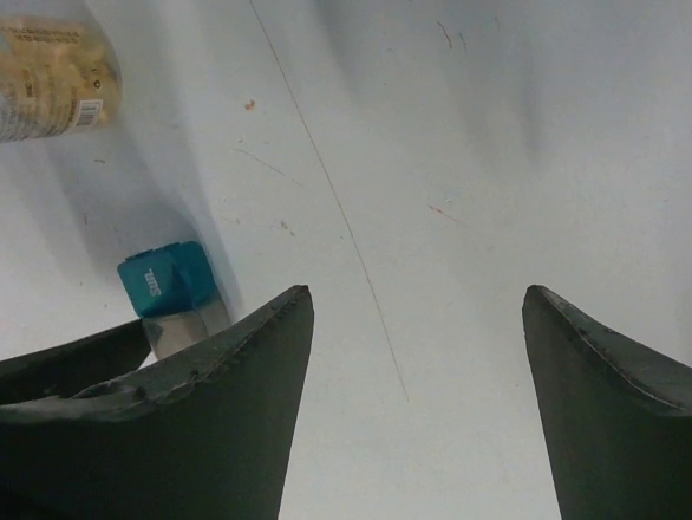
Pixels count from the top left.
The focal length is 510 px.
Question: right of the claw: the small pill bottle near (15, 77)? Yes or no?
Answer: No.

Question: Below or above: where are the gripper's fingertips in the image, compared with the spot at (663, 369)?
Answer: Above.

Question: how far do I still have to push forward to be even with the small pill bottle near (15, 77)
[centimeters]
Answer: 8.6 cm.

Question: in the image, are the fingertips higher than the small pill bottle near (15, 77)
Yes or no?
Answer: No.

